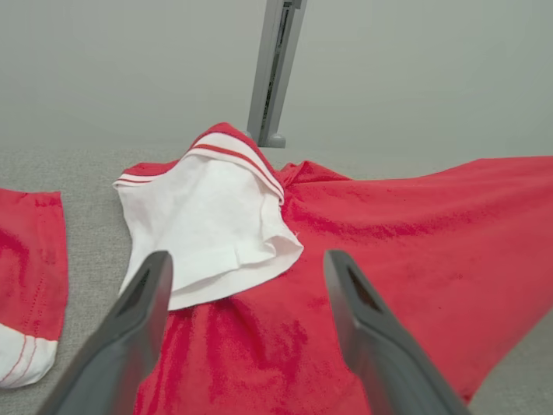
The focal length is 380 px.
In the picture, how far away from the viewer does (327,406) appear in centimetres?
17.3

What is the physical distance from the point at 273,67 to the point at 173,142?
23.6 cm

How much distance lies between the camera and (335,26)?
70.2 centimetres

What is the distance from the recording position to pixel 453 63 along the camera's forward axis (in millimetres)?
807

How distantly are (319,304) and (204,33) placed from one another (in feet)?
1.875

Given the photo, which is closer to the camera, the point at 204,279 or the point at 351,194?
the point at 204,279

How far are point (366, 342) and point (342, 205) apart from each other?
235 millimetres

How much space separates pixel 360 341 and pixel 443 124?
91.6cm

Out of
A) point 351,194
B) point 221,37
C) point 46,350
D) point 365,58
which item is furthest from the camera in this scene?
point 365,58

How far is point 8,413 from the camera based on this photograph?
0.507ft

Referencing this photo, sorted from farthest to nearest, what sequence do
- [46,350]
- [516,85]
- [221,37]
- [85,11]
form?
[516,85] → [221,37] → [85,11] → [46,350]

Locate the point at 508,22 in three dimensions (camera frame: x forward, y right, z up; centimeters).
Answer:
(78.7, 45.6, 36.6)

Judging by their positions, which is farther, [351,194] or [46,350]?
[351,194]

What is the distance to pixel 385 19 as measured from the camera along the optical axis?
0.719 m

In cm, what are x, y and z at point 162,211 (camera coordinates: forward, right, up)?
(24.5, -7.5, -0.3)

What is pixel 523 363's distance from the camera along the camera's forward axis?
0.233 metres

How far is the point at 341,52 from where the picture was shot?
2.406 ft

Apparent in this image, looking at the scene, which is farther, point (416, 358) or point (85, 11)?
point (85, 11)

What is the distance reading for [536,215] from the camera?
0.267 meters

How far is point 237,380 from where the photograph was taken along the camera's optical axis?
181 millimetres

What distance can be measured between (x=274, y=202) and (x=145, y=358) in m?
0.188

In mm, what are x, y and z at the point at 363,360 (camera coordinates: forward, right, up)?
(76, 18, -31)

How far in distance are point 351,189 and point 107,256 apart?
19.1cm
